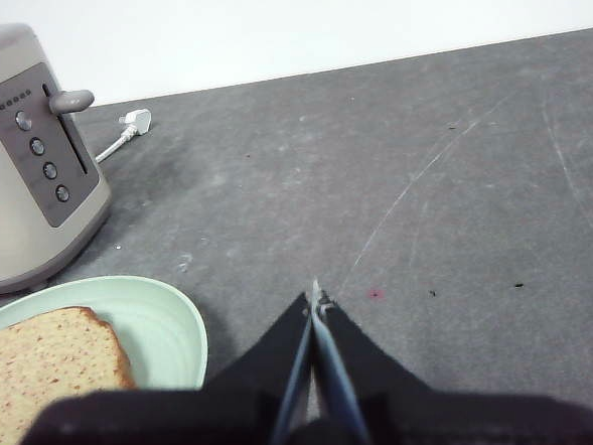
From where this photo was taken, how far away is pixel (69, 250) in inches? Reply in plain English. Somewhere near 15.2 inches.
I'm trying to tell which is farther from the camera, pixel (202, 299) or pixel (534, 148). Reply in plain English. Probably pixel (534, 148).
Check if pixel (8, 276) is closer to camera than pixel (343, 340). Return a boolean. False
Would pixel (551, 163) be more than 7.7 inches from the camera in this shot? Return a boolean. True
What distance separates pixel (349, 226) from the camera in inches? Reply in plain English. I'd say 14.7 inches.
